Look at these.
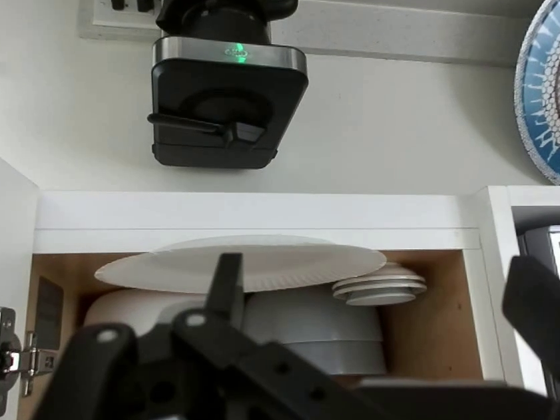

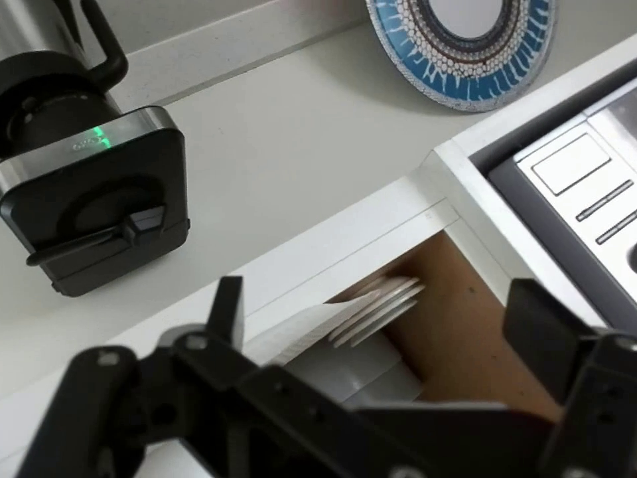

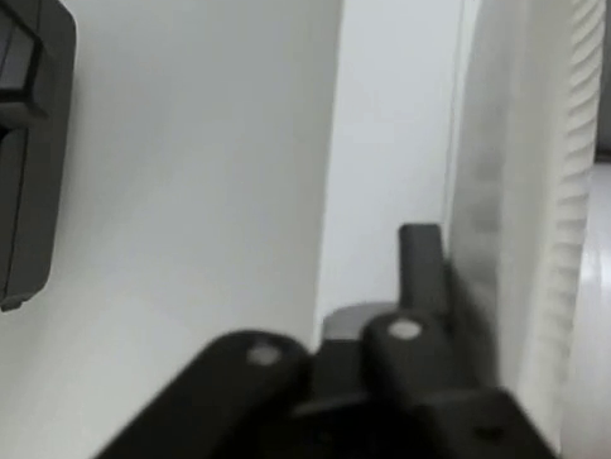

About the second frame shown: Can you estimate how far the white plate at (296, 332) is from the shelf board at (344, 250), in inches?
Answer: 2.8 in
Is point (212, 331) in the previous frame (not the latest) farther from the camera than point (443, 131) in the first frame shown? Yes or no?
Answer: no
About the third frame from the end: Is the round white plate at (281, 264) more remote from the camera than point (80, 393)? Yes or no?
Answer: yes
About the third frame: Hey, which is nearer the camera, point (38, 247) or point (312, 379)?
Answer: point (312, 379)
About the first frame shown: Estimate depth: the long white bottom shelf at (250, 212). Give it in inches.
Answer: 15.8 in
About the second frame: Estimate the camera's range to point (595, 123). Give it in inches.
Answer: 16.5 in
